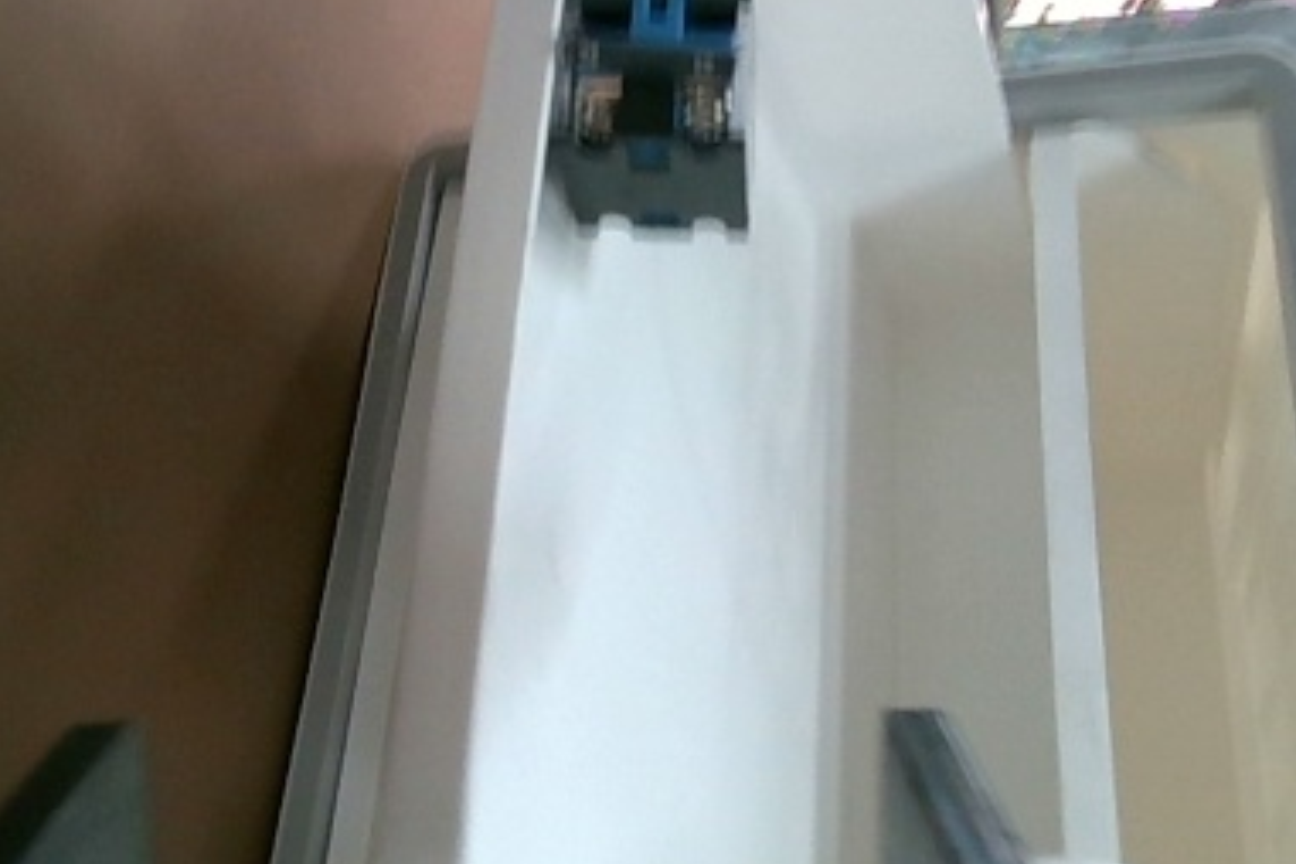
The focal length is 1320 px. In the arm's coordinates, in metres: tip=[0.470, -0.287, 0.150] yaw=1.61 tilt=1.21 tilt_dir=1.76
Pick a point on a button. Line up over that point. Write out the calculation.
Button: at (661, 1)
Going straight down, the gripper lands at: (451, 744)
Error right in the image: about 0.056 m
Error up in the image: about 0.107 m
Image right, in the arm's axes = (cos(yaw), sin(yaw)) = (cos(1.61), sin(1.61)) = (-0.039, 0.999)
Image up, in the arm's axes = (-sin(yaw), cos(yaw)) = (-0.999, -0.039)
Move = error right * image right + error up * image up = 0.056 * (-0.039, 0.999) + 0.107 * (-0.999, -0.039) = (-0.109, 0.052) m
Goal = tip + move = (0.470, -0.287) + (-0.109, 0.052) = (0.361, -0.235) m
Length of the move = sqrt((-0.109)^2 + 0.052^2) = 0.121 m
Lined up to begin with (within 0.02 m)? 0.121 >= 0.02, so no
